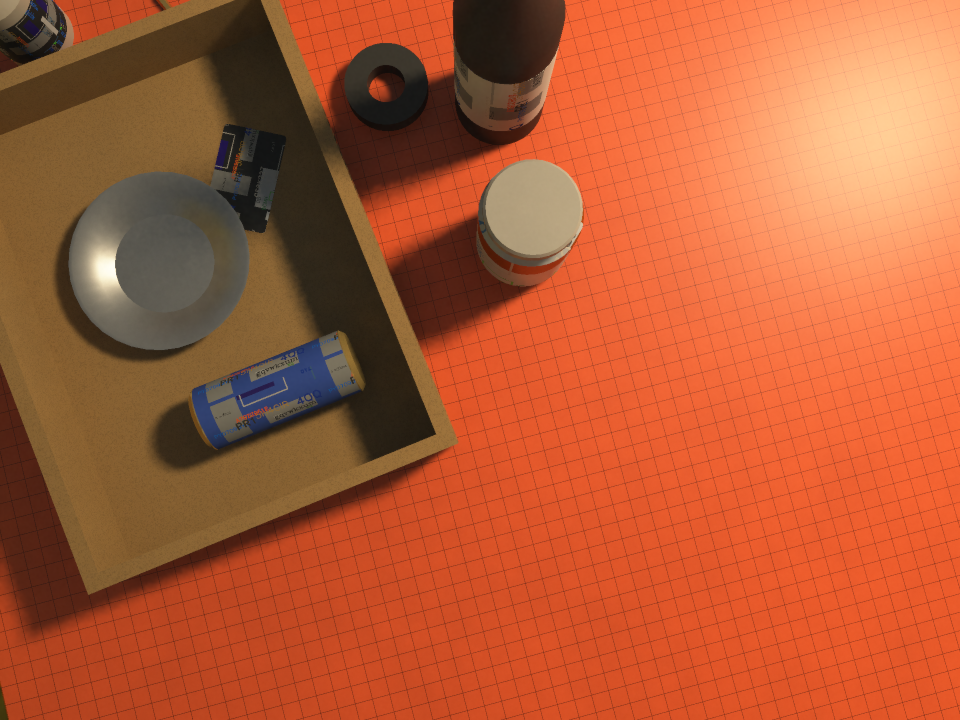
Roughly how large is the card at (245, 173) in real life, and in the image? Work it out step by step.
True size ~ 7.2 cm
Opposite edges: (237, 212), (255, 130)
Size in pixels = sqrt((255 - 237)**2 + (212 - 130)**2) = 84 px
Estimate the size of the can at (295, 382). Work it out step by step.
True size ~ 13.6 cm
Opposite edges: (194, 423), (356, 358)
Size in pixels = sqrt((356 - 194)**2 + (423 - 358)**2) = 175 px
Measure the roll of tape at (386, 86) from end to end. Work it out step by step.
True size ~ 7.4 cm
Opposite edges: (386, 43), (386, 130)
Size in pixels = 130 - 43 = 87 px
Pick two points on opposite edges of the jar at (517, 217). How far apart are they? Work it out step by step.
True size ~ 7.5 cm
Opposite edges: (480, 199), (573, 245)
Size in pixels = sqrt((573 - 480)**2 + (245 - 199)**2) = 104 px
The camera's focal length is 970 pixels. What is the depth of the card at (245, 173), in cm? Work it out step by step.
Distance = focal length * true size / size in pixels = 970 * 7.2 / 84 = 83.1 cm
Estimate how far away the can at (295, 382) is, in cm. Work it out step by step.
Distance = focal length * true size / size in pixels = 970 * 13.6 / 175 = 75.4 cm
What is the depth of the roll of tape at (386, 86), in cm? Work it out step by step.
Distance = focal length * true size / size in pixels = 970 * 7.4 / 87 = 82.5 cm
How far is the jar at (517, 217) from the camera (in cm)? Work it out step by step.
Distance = focal length * true size / size in pixels = 970 * 7.5 / 104 = 70.0 cm
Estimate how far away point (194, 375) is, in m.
0.814
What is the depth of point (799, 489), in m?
0.819
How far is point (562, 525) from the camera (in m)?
0.814
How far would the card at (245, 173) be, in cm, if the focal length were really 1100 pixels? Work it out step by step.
Distance = focal length * true size / size in pixels = 1100 * 7.2 / 84 = 94.3 cm
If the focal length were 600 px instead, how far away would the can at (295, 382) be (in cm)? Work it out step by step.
Distance = focal length * true size / size in pixels = 600 * 13.6 / 175 = 46.6 cm
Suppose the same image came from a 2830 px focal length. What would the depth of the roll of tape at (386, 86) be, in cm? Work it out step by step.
Distance = focal length * true size / size in pixels = 2830 * 7.4 / 87 = 240.7 cm
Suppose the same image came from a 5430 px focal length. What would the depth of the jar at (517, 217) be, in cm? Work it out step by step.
Distance = focal length * true size / size in pixels = 5430 * 7.5 / 104 = 391.6 cm
